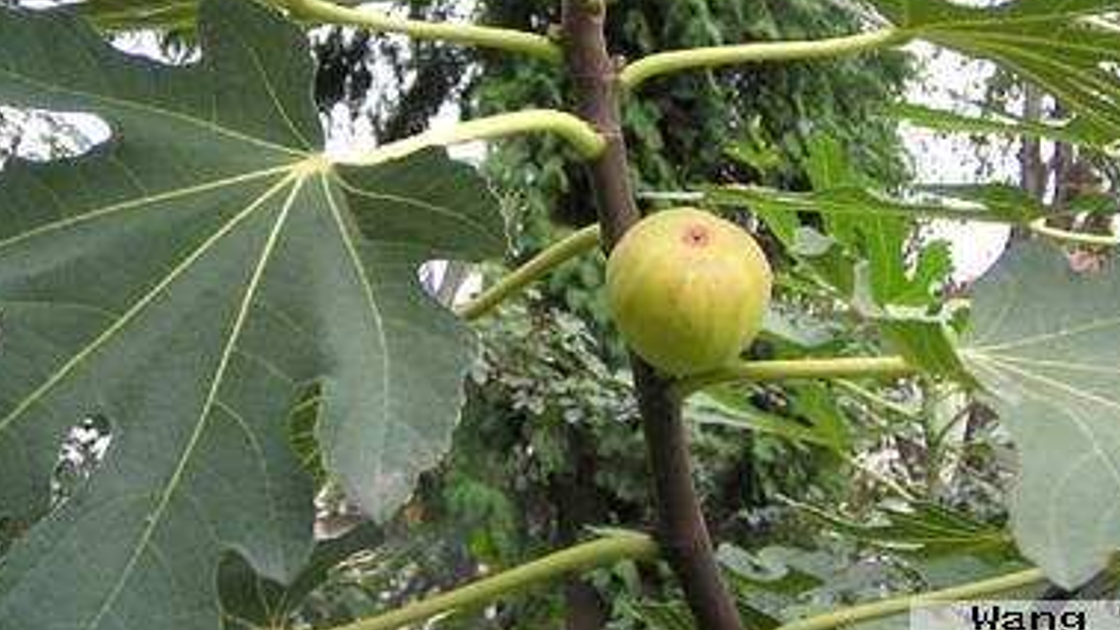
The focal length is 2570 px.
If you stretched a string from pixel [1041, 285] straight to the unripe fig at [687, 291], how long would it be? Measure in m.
Between pixel [1041, 285] and the unripe fig at [687, 291], the distance is 0.115m.
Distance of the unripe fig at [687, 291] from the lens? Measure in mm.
Measured from the camera, the unripe fig at [687, 291] is 633mm away.
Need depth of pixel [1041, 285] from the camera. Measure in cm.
Looking through the camera, pixel [1041, 285] is about 69.3cm away.
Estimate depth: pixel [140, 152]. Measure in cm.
Pixel [140, 152] lies at roughly 65.5cm from the camera.
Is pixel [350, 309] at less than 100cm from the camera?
Yes.
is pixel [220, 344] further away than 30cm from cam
Yes.
